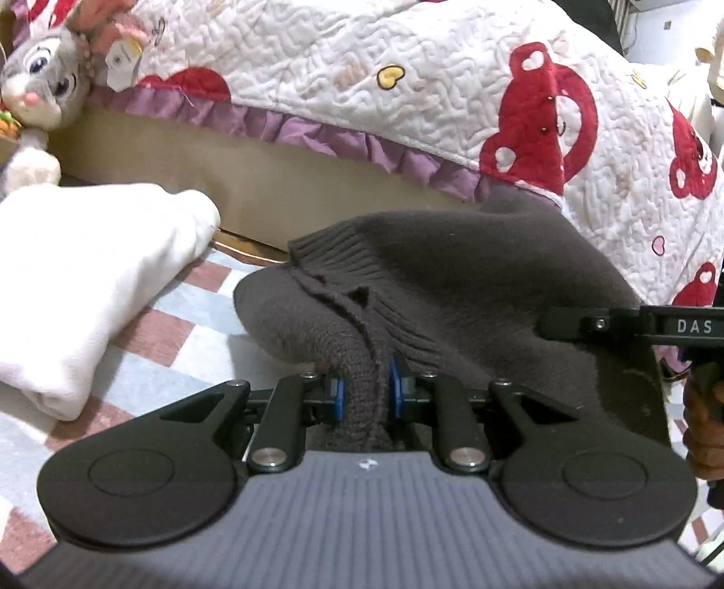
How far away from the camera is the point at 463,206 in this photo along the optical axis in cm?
48.7

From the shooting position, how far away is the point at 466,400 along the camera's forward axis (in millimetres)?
86

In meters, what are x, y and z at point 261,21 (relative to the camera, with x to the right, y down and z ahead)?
(-0.153, -0.390, 0.371)

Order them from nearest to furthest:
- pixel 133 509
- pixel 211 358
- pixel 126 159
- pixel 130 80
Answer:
pixel 133 509 < pixel 211 358 < pixel 130 80 < pixel 126 159

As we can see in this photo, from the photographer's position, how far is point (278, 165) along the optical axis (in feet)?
1.55

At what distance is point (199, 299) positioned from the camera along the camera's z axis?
0.36 m

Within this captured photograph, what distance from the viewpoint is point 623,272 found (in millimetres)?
495

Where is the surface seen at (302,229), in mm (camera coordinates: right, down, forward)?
(-98, -86, 521)

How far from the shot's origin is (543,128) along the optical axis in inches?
15.67

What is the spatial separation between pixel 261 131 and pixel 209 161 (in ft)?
0.35

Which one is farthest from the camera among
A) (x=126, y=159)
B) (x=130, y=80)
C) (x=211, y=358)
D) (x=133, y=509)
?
(x=126, y=159)

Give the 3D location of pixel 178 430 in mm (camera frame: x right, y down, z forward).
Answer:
(-43, 34, 64)

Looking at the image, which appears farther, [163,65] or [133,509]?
[163,65]

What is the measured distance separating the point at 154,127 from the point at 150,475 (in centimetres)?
58.3

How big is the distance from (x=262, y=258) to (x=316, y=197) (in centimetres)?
12.4

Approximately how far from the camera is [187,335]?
312mm

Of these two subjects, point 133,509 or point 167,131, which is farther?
point 167,131

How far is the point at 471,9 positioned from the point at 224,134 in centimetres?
43.0

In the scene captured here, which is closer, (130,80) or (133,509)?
(133,509)

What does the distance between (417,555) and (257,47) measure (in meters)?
0.55

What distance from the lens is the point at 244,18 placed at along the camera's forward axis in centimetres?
36.6

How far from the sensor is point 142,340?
0.28 m

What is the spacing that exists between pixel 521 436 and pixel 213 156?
1.773 ft
